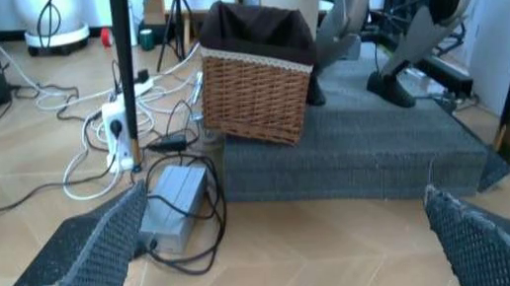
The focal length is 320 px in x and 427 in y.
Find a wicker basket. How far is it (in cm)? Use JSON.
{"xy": [254, 94], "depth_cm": 88.4}
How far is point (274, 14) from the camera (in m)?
1.174
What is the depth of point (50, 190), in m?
1.011
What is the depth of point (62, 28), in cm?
204.1
